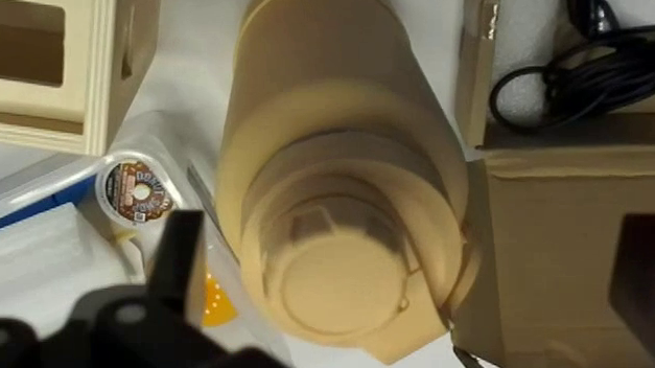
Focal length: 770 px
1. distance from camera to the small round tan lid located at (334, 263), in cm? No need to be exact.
21cm
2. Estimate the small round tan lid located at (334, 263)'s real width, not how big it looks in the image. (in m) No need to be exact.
0.04m
